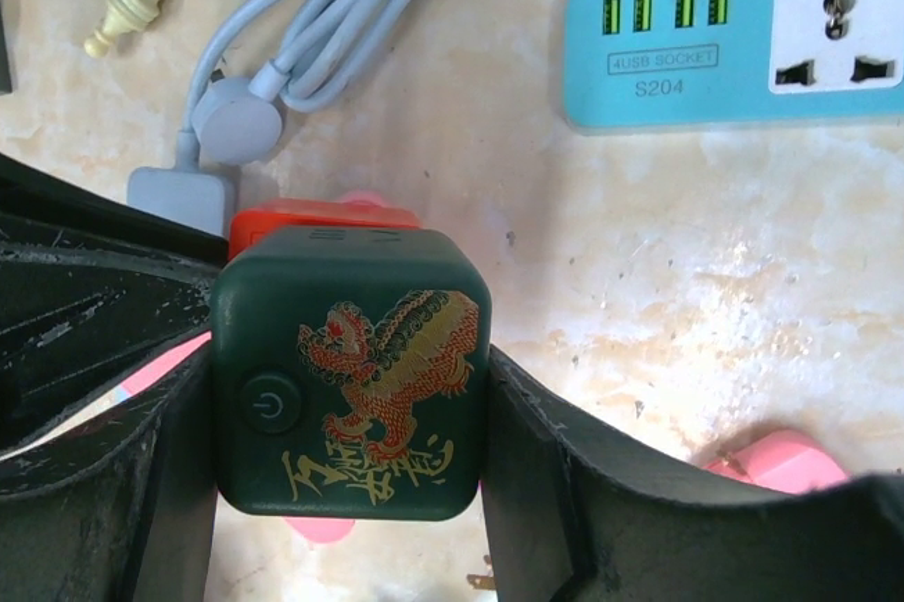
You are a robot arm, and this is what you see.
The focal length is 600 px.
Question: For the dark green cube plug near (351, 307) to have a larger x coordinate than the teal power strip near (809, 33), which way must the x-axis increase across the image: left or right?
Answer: left

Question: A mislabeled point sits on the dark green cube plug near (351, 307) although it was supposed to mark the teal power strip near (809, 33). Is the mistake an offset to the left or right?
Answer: left

